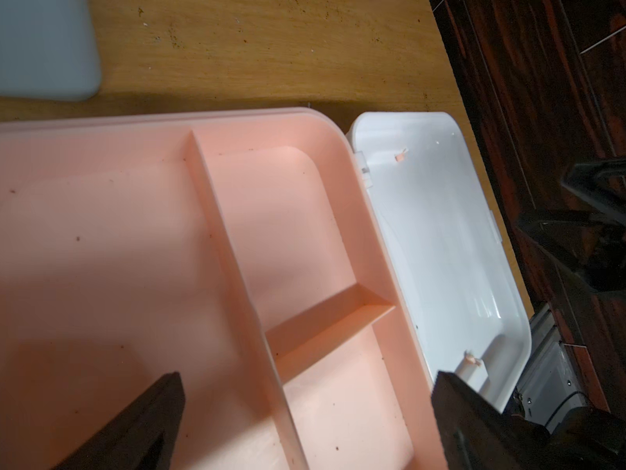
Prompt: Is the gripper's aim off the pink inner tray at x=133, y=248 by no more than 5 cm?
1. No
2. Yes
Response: 1.

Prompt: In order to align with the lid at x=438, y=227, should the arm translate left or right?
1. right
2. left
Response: 1.

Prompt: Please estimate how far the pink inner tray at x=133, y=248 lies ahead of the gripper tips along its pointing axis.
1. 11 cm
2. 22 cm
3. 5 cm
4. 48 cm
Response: 3.

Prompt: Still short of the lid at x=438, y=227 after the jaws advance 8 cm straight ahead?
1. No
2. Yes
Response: 2.

